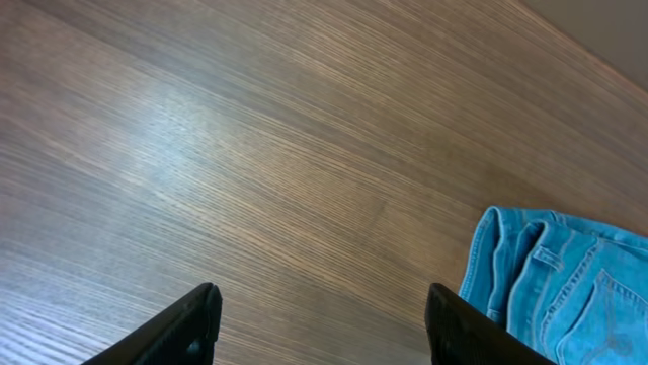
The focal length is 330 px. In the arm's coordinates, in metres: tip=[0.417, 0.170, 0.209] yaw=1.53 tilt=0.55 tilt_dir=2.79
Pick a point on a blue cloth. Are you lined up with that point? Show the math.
Blue cloth: at (554, 283)
Where the gripper would land: (280, 232)
Error right in the picture ≈ 0.298 m
Error up in the picture ≈ -0.056 m
Picture right, in the arm's axes = (cos(yaw), sin(yaw)) = (cos(1.53), sin(1.53)) = (0.041, 0.999)
Picture up, in the arm's axes = (-sin(yaw), cos(yaw)) = (-0.999, 0.041)
Move = error right × picture right + error up × picture up = 0.298 × (0.041, 0.999) + (-0.056) × (-0.999, 0.041) = (0.068, 0.295) m
Target = tip + move = (0.417, 0.170) + (0.068, 0.295) = (0.485, 0.465) m
Length of the move = √(0.068² + 0.295²) = 0.303 m
Lined up (within 0.02 m)? 0.303 ≥ 0.02, so no
